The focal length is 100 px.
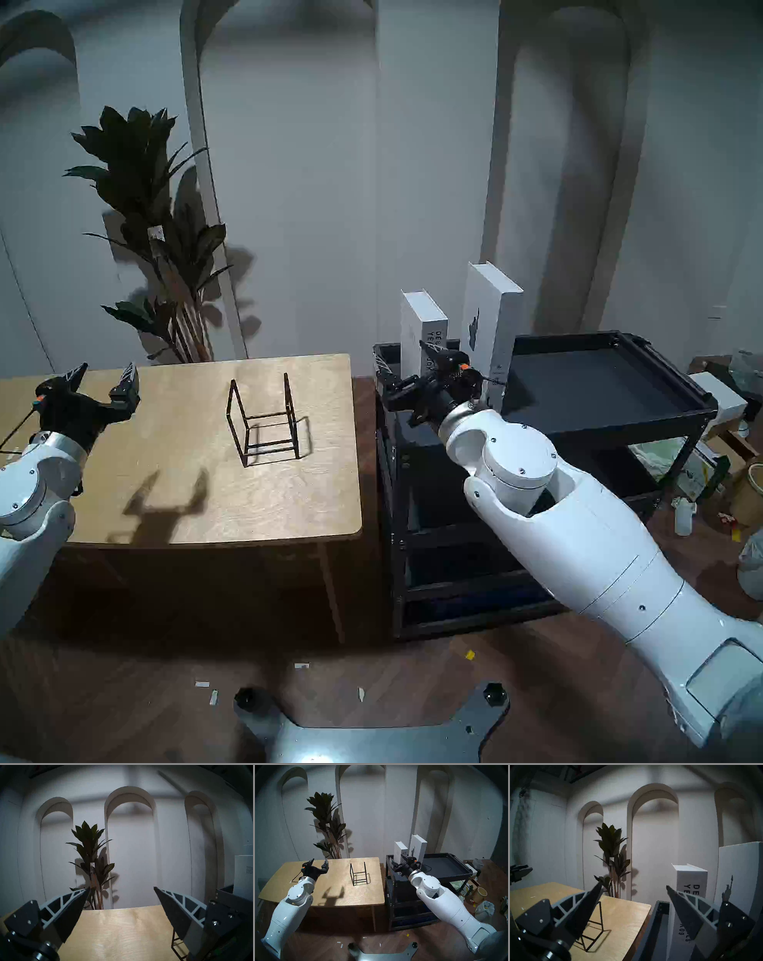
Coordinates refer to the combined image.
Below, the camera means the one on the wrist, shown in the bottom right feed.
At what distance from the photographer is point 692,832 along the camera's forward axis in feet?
3.878

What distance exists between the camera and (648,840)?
5.279 feet

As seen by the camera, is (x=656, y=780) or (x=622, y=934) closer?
(x=622, y=934)

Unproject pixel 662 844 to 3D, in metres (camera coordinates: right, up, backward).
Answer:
(0.436, 0.301, -1.523)

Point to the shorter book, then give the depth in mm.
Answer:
[690, 878], 149 mm

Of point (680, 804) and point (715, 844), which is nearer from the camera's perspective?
point (715, 844)

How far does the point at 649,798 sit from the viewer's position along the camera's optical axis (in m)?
1.548

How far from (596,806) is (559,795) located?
3.399ft

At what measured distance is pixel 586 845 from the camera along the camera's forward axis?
85.32 inches

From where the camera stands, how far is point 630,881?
1.762 m

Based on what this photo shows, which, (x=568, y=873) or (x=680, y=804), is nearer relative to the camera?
(x=680, y=804)

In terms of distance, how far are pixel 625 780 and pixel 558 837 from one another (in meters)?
1.897

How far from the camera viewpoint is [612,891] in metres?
1.598

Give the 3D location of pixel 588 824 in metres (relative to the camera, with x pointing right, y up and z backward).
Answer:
(-1.070, 0.888, -2.106)

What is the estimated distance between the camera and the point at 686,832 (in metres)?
1.213

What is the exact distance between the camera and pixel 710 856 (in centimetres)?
111.6

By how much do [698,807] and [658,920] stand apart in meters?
1.435

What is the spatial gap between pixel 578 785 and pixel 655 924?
9.871ft
